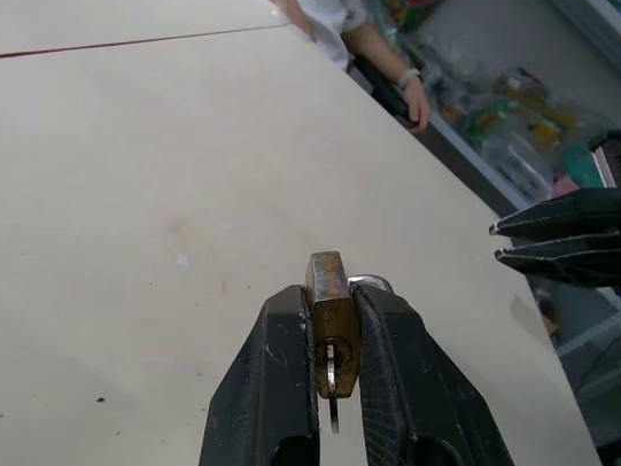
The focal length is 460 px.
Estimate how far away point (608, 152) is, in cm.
20.3
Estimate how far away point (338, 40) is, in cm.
84.5
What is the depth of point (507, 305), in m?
0.373
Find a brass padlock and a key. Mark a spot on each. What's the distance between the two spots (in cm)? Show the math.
Brass padlock: at (334, 331), depth ≈ 9.2 cm
Key: at (332, 402), depth ≈ 9.3 cm
Difference in the image plane ≈ 1.5 cm
Depth difference = 9.3 - 9.2 = 0.1 cm
Total distance = √(difference in the image plane² + depth difference²) = √(1.5² + 0.1²) = 1.5 cm
